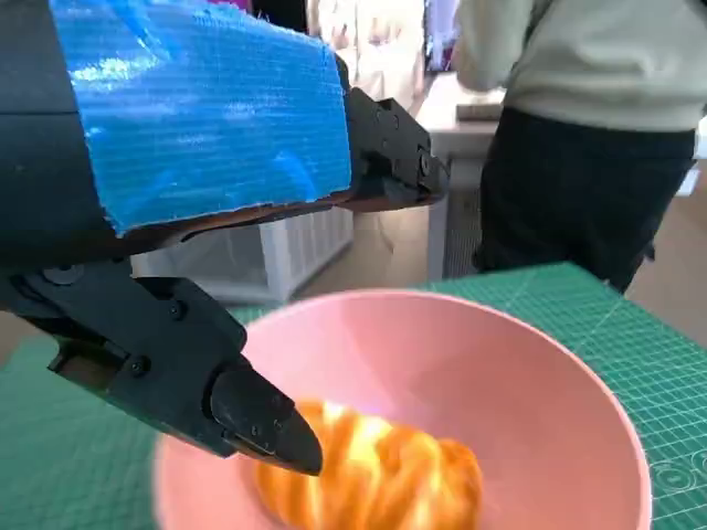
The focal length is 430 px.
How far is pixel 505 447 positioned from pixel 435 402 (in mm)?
48

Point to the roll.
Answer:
(376, 476)

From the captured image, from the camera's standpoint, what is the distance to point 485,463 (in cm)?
23.6

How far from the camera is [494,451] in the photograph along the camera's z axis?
0.236 metres

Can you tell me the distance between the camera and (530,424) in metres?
0.227

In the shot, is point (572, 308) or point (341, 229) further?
point (341, 229)

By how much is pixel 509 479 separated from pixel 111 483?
236 mm

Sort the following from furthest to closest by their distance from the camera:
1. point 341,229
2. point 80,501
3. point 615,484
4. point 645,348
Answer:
point 341,229, point 645,348, point 80,501, point 615,484

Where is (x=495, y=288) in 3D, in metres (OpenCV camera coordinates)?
(0.150, 0.022, 0.454)

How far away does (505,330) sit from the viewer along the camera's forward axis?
0.811 ft

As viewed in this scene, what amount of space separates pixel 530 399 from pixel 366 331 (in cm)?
9.9

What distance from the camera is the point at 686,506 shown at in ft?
0.781

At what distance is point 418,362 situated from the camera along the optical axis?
0.891 ft

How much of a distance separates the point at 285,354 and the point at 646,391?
26.8 centimetres

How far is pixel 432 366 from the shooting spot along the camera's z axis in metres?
0.270

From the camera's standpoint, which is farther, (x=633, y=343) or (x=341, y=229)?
(x=341, y=229)

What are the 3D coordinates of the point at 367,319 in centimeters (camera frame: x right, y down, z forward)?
(0.9, 3.2, 26.6)

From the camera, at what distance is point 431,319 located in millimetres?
267
